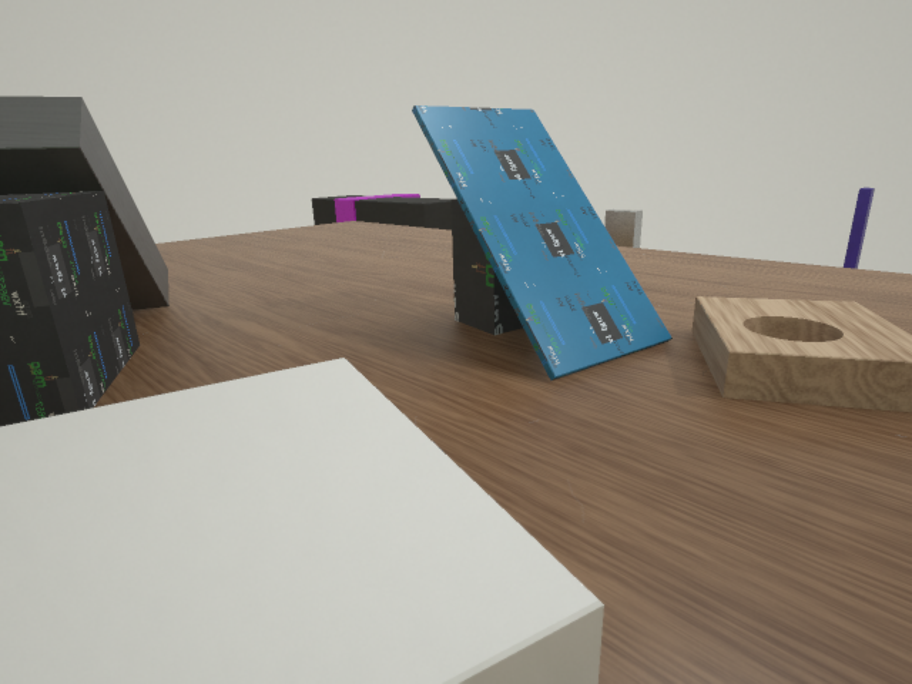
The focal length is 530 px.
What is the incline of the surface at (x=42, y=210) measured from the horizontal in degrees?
90
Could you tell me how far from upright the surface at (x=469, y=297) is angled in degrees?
0
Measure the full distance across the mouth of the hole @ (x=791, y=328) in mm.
41
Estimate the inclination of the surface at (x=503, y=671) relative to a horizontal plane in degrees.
90
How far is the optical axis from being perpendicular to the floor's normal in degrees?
19
